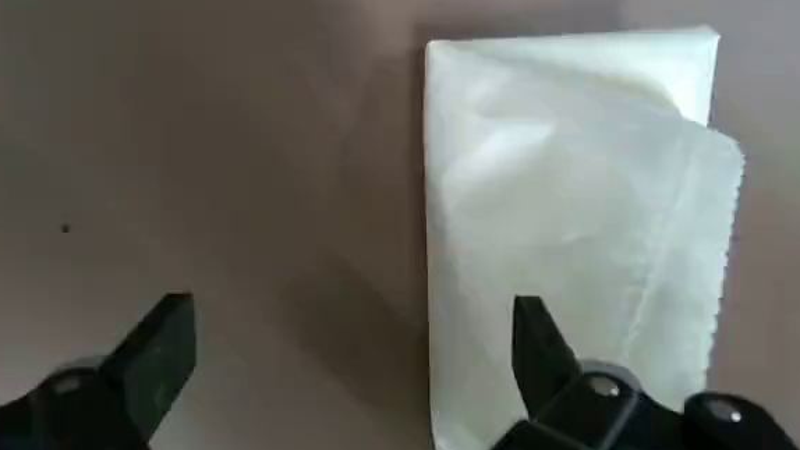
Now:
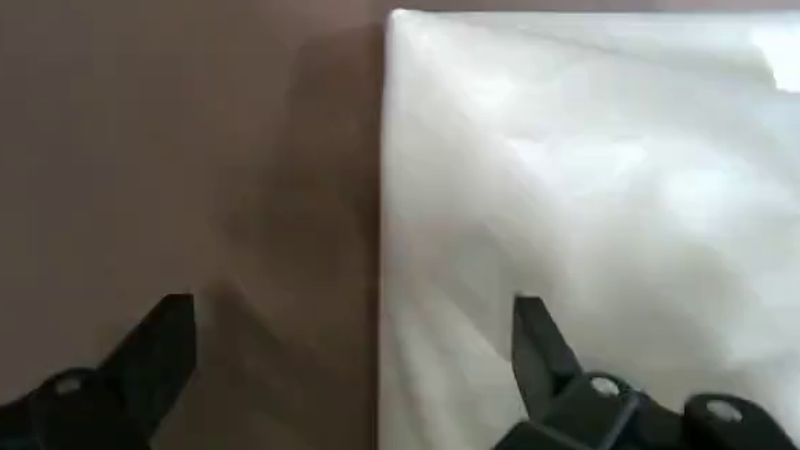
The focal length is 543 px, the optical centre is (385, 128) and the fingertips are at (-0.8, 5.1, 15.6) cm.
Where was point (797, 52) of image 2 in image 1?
[698, 62]
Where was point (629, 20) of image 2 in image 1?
[583, 40]
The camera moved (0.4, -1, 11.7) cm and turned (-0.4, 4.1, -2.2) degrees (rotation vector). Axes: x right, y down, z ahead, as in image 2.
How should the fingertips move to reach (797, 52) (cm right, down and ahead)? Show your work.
Match in image 1: (698, 62)
Lens distortion: small
Without the rotation = (698, 62) rotated by (0.4, -4.1, 2.2) degrees = (651, 72)
Parallax in x = 651 - 797 = -146 px
Pixels from centre = 651 - 385 = 266 px
Depth = (focal length × move right - pixels from centre × move ahead) / parallax = (543 × 0.4 - 266 × 11.7) / (-146) = (217.2 - 3112.2) / (-146) = -2895 / (-146) = 19.8 cm
Right of the camera ≈ 15.2 cm
Down from the camera ≈ -2.8 cm
From the fingertips = (right, down, depth) - fingertips = (15.2, -2.8, 19.8) - (-0.8, 5.1, 15.6) = (16.0, -7.9, 4.2) cm
Is that point where the fingertips would close? no
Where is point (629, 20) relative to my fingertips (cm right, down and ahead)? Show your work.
Match in image 1: (583, 40)
Lens distortion: small
Without the rotation = (583, 40) rotated by (0.4, -4.1, 2.2) degrees = (543, 45)
Parallax in x = 543 - 629 = -86 px
Pixels from centre = 543 - 385 = 158 px
Depth = (focal length × move right - pixels from centre × move ahead) / parallax = (543 × 0.4 - 158 × 11.7) / (-86) = (217.2 - 1848.6) / (-86) = -1631.4 / (-86) = 19.0 cm
Right of the camera = (x - centre x) × depth / focal length = (629 - 385) × 19.0 / 543 = 8.5 cm
Down from the camera = (y - centre y) × depth / focal length = (20 - 128) × 19.0 / 543 = -3.8 cm
From the fingertips = (right, down, depth) - fingertips = (8.5, -3.8, 19.0) - (-0.8, 5.1, 15.6) = (9.3, -8.9, 3.4) cm
Is that point where the fingertips would close? no
